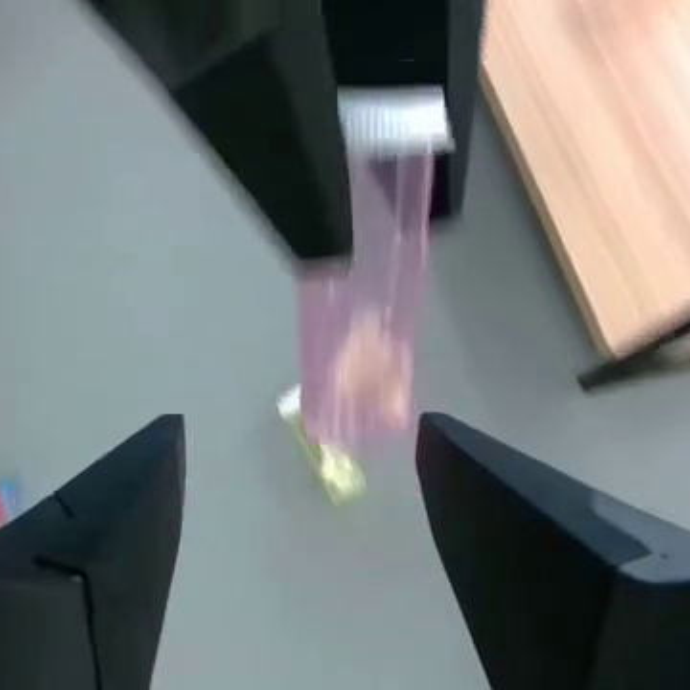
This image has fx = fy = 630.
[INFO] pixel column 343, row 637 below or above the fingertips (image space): below
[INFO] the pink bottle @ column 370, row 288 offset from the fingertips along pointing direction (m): 0.008
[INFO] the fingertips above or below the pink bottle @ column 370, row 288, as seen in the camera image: below
